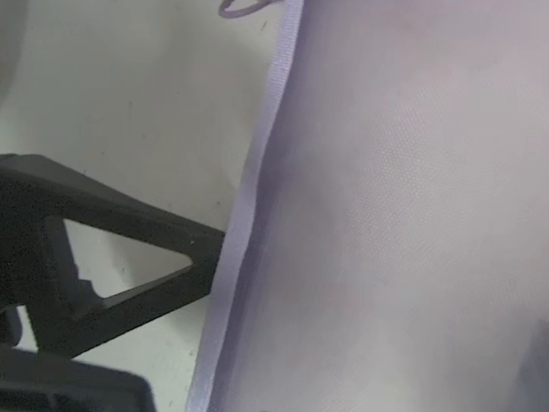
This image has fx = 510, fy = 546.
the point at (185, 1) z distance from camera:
23.9cm
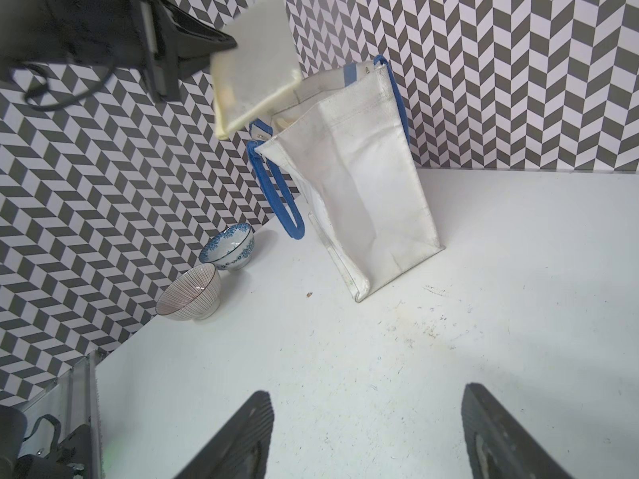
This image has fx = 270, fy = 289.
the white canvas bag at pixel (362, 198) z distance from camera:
32.5cm
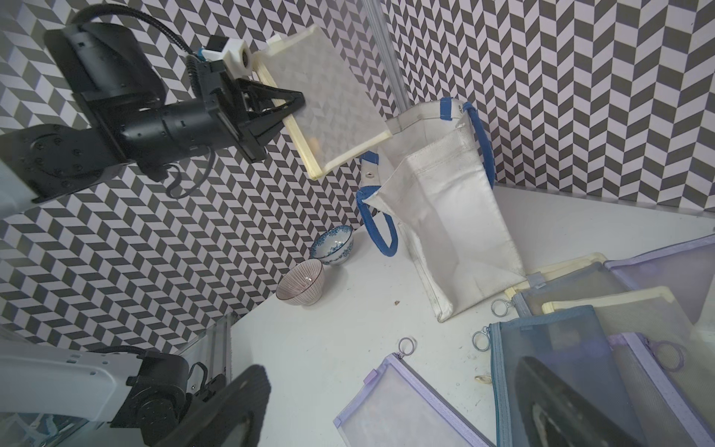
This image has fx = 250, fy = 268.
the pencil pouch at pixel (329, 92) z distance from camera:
32.4cm
